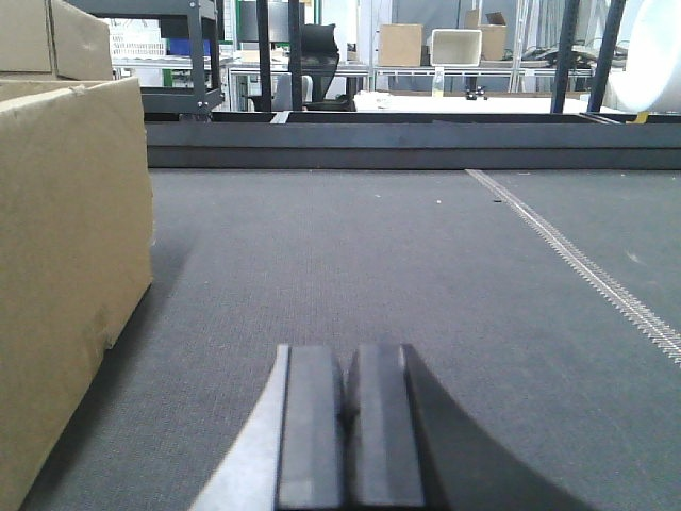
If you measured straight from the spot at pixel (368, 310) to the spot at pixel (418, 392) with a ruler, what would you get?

~386 millimeters

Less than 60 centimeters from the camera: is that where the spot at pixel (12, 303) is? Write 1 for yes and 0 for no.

1

